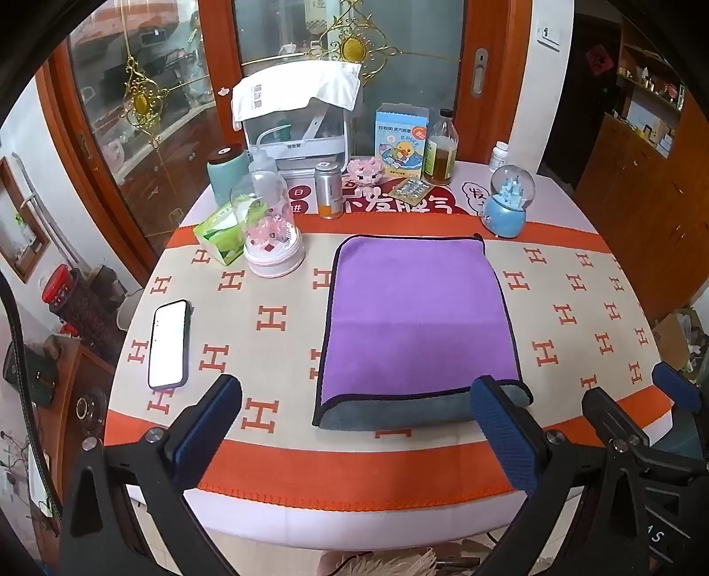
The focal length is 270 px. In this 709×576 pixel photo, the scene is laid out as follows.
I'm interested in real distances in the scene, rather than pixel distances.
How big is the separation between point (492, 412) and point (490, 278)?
1.335 ft

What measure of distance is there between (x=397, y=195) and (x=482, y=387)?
561 millimetres

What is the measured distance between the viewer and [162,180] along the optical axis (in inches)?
36.24

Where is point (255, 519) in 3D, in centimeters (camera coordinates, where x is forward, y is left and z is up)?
(23.8, 11.9, -26.9)

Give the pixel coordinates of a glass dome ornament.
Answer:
[273, 230]

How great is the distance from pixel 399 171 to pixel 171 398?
0.689 metres

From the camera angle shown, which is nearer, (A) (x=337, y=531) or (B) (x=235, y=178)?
(A) (x=337, y=531)

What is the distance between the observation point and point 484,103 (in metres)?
0.574

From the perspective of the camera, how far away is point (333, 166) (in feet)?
1.522

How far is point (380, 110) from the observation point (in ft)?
1.704

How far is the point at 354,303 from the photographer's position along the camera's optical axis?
416 mm

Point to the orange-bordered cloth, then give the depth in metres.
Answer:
[355,479], 0.275 metres

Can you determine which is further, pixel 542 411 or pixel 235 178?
pixel 235 178

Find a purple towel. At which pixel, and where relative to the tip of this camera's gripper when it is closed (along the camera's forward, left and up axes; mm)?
(417, 314), offset (272, -97, 13)

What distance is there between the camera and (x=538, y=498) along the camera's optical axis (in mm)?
41

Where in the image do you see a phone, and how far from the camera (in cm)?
(169,344), 36.9 cm

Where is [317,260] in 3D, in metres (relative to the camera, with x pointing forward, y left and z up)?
(0.475, 0.062, 0.070)

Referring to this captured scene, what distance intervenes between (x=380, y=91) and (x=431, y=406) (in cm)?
76.7

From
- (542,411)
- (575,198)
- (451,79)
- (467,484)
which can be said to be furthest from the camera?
(575,198)

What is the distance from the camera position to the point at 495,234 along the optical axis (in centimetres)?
51.3

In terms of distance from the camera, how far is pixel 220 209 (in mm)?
477
